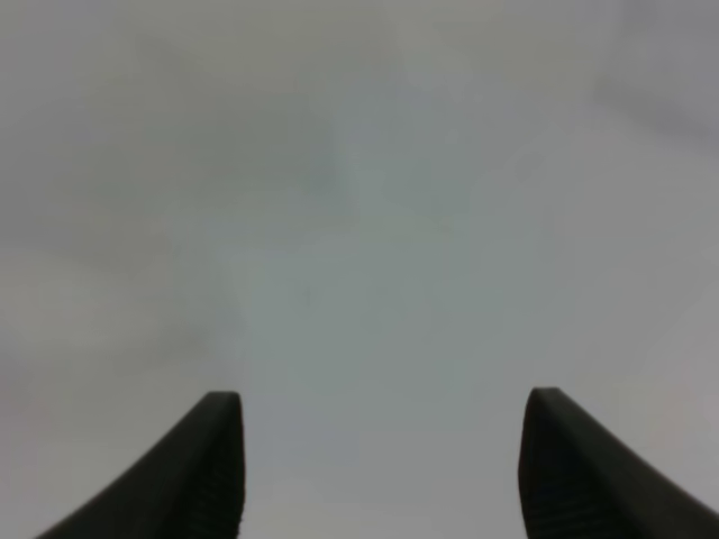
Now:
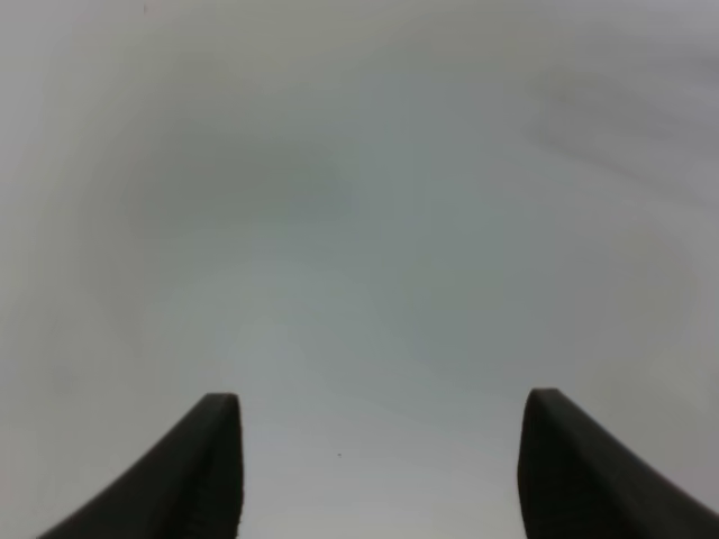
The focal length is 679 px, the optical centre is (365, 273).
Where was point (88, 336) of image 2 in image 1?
out of view
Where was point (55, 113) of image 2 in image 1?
out of view
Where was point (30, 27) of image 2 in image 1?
out of view
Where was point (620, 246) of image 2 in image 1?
out of view
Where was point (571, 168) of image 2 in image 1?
out of view
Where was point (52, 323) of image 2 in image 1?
out of view
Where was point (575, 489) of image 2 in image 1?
on the gripper
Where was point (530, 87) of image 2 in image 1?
out of view
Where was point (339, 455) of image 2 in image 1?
out of view
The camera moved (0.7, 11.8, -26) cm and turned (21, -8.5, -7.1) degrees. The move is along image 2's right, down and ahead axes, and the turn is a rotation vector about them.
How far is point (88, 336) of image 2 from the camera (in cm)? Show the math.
Same point in image 1: out of view, so can't triangulate
Depth ≈ 34.9 cm
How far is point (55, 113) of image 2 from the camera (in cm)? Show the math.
Same point in image 1: out of view, so can't triangulate
Depth ≈ 41.1 cm
